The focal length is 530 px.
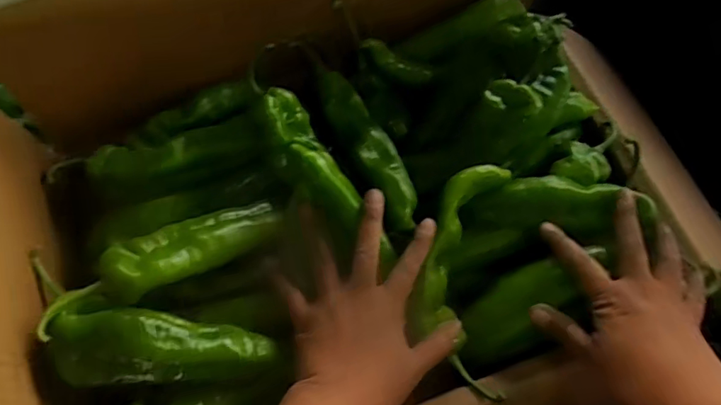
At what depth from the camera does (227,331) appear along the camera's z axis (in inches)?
15.56

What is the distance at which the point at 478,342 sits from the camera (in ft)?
1.491

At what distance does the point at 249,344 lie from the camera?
397mm

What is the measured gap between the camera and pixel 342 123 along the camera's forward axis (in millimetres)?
483

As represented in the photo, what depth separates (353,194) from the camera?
418mm

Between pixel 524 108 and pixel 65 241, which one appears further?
pixel 65 241

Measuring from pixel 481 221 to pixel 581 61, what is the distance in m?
0.252

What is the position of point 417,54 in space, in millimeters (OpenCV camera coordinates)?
(57, -148, 529)

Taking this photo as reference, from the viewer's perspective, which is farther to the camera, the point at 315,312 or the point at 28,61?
the point at 28,61

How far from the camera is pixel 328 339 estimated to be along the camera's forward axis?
0.387 metres

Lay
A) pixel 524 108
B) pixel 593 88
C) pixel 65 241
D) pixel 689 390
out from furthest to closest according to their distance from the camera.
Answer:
pixel 593 88 → pixel 65 241 → pixel 524 108 → pixel 689 390

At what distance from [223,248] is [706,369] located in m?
0.337

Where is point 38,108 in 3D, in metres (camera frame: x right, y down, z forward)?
(-0.287, -0.084, 0.473)

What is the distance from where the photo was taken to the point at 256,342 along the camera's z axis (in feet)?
1.318

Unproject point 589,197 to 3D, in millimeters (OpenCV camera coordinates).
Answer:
(186, -4, 431)

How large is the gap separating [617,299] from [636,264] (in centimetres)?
3.8

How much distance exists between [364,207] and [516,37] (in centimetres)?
20.3

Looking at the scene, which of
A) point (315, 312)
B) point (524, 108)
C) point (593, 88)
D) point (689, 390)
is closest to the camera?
point (689, 390)

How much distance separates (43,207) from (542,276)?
16.90 inches

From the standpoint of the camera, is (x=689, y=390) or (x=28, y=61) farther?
(x=28, y=61)

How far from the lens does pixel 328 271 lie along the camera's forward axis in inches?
16.14

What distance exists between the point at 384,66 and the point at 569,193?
0.209m

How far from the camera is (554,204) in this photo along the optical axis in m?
0.437
